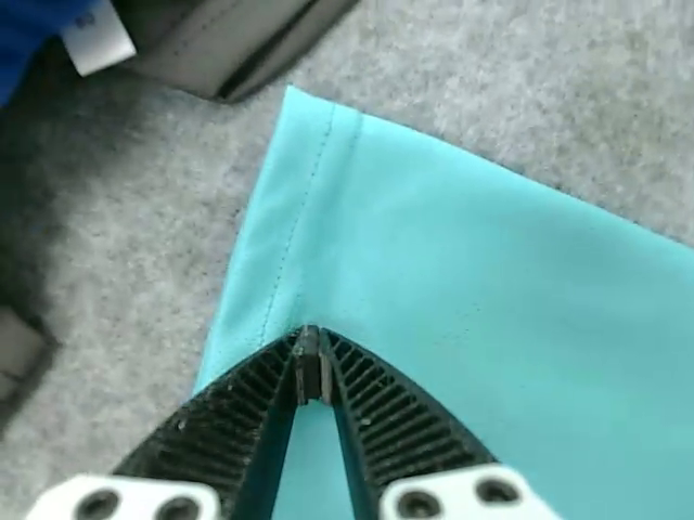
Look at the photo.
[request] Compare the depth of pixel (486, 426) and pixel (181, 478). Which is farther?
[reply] Pixel (486, 426).
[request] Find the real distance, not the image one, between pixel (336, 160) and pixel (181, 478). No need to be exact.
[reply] 3 in.
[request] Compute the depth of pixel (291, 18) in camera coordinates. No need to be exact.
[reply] 5 in.
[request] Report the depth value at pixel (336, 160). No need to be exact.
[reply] 5 in.
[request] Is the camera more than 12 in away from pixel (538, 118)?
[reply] No.
